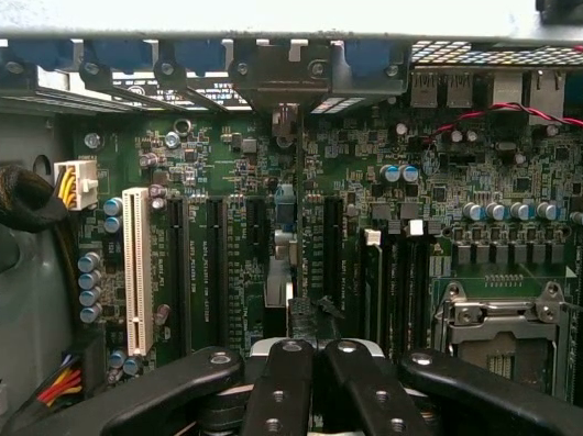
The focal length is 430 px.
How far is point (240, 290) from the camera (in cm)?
23.4
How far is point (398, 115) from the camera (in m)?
0.23
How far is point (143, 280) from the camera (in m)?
0.22
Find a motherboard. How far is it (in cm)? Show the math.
Position in the image: (415, 221)
Edge pixels: (79, 221), (582, 237)
Size in the image = √((582 − 79)² + (237 − 221)²) = 503 px
Actual size ≈ 27.3 cm
Distance from the camera = focal length × actual size ÷ size in the image = 430 × 27.3 ÷ 503 = 23.3 cm
